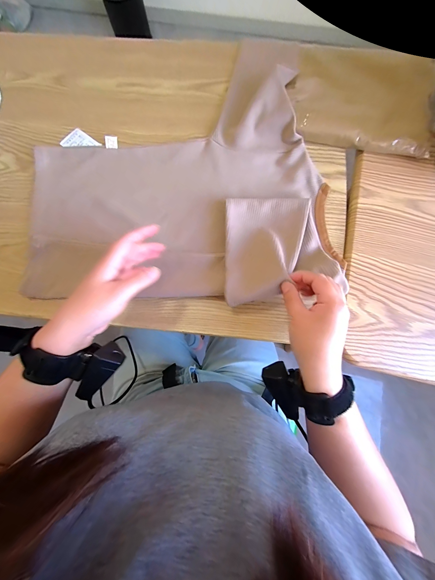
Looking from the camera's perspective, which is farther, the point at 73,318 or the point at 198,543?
the point at 73,318

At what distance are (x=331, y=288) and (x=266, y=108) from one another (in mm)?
343

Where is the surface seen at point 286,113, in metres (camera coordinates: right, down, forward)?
(0.117, -0.297, 0.389)

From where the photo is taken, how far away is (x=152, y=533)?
0.452 feet

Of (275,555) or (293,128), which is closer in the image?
(275,555)

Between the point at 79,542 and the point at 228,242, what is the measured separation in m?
0.315

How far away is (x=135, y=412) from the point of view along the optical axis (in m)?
0.234

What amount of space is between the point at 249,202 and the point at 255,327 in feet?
0.648

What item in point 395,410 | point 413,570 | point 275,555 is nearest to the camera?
point 275,555

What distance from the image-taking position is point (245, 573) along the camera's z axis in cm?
12.4

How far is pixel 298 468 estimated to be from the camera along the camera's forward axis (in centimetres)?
18.0

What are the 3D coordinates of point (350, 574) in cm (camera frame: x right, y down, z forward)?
(7.7, 16.4, 13.3)

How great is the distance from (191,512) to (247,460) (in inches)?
2.02

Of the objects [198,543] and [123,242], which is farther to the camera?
[123,242]

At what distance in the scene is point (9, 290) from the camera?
0.372 meters

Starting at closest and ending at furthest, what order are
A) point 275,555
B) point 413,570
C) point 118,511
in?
1. point 275,555
2. point 118,511
3. point 413,570

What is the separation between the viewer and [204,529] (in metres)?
0.145

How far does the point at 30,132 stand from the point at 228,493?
650 millimetres

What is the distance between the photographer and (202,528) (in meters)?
0.145

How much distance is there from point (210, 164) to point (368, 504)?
0.502 m

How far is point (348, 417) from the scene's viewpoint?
0.264 meters

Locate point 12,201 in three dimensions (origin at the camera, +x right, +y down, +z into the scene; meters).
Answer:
(-0.362, -0.156, 0.408)

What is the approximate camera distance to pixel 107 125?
445 millimetres
